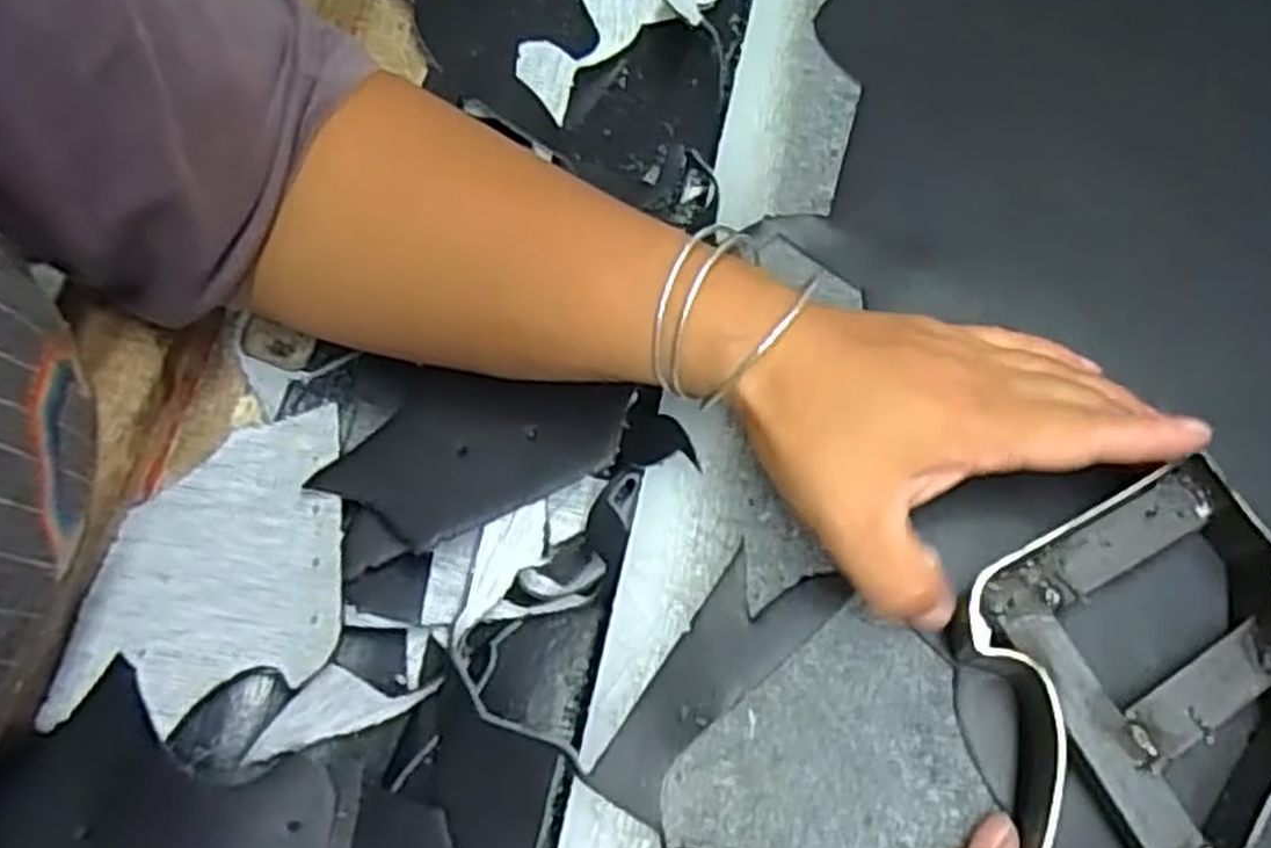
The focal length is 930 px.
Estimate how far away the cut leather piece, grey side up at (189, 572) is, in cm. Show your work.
Edges: (333, 406), (41, 729)
Physical span ≈ 15.3 cm
Apparent span = √((333 − 41)² + (729 − 406)²) = 435 px
Depth = focal length × physical span ÷ apparent span = 930 × 15.3 ÷ 435 = 32.7 cm
